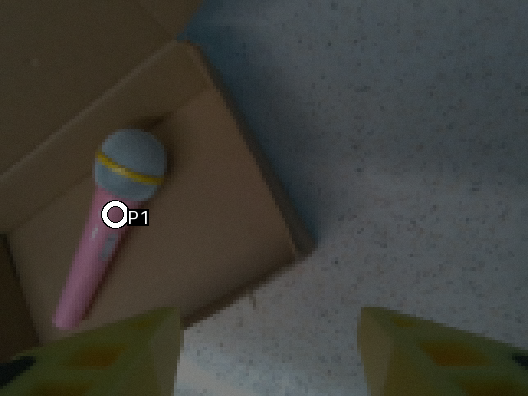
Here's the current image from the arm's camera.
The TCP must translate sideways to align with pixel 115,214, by 116 millimeters to the left.
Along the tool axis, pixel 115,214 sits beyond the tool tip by 147 millimeters.
